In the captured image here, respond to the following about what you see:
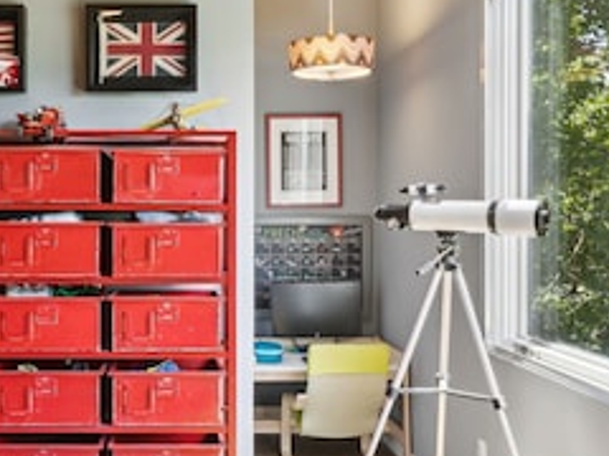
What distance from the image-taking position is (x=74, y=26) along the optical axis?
3.31 metres

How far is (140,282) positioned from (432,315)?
163cm

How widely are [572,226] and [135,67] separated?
172 centimetres

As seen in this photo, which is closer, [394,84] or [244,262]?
[244,262]

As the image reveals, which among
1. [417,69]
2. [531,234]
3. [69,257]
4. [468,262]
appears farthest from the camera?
[417,69]

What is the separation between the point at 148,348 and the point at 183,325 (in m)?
0.15

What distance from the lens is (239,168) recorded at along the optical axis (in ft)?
10.9

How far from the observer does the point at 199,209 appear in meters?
3.06

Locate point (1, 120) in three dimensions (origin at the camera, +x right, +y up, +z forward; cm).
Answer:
(-124, 44, 327)

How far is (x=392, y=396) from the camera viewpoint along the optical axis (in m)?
2.52

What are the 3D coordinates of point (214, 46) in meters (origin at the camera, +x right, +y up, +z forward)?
(-0.38, 0.74, 3.39)

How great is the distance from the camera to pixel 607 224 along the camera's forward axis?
2609mm

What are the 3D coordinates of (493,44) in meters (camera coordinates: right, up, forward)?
(0.69, 0.70, 3.29)

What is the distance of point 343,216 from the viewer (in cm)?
489

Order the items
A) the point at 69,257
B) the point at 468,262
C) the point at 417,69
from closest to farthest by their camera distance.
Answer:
the point at 69,257, the point at 468,262, the point at 417,69

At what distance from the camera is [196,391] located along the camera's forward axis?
304 cm

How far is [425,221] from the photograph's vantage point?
8.42 ft

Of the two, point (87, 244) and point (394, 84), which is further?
point (394, 84)

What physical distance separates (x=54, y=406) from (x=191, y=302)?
0.63m

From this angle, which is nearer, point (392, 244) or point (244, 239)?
point (244, 239)

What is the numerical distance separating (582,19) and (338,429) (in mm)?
2143

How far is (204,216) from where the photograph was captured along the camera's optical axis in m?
3.17

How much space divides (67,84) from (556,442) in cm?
222
